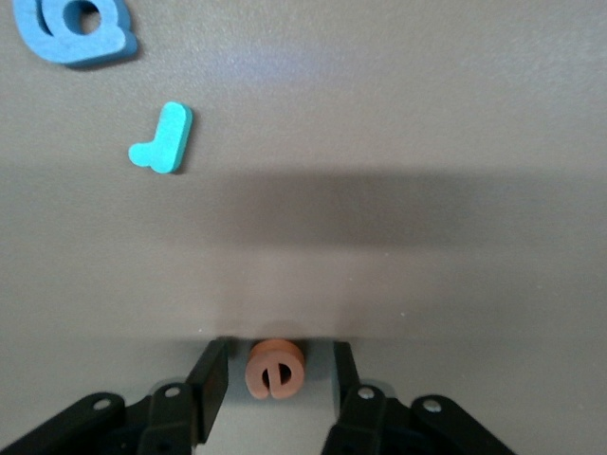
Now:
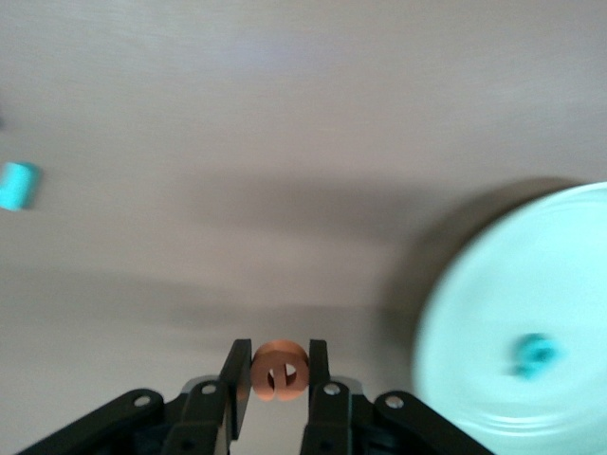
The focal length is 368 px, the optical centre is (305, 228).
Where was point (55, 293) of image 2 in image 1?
[221, 291]
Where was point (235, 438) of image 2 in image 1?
on the gripper
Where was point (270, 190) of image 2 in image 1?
[523, 102]
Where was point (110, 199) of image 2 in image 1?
[294, 145]
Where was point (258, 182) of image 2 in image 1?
[506, 92]
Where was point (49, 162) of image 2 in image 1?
[210, 100]
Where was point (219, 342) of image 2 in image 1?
[443, 340]
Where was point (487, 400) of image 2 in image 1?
out of view
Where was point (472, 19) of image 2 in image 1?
out of view
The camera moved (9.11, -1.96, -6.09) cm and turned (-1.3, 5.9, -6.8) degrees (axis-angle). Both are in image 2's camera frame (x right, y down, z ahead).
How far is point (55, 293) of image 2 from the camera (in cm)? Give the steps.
Match in image 1: (221, 291)
Lens distortion: small
Without the rotation = (221, 291) rotated by (1.3, -5.9, 6.8) degrees = (174, 271)
Disparity in x = 174 - 55 = 119 px
Pixels from centre = 174 - 305 = -131 px
Depth = (focal length * move right - pixels from centre * move ahead) / disparity = (368 * 9.11 - (-131) * (-6.09)) / 119 = (3352.48 - 797.79) / 119 = 2554.69 / 119 = 21.5 cm
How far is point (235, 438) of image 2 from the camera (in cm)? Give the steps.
Match in image 1: it moves with the camera, so can't triangulate
Depth: about 12.8 cm
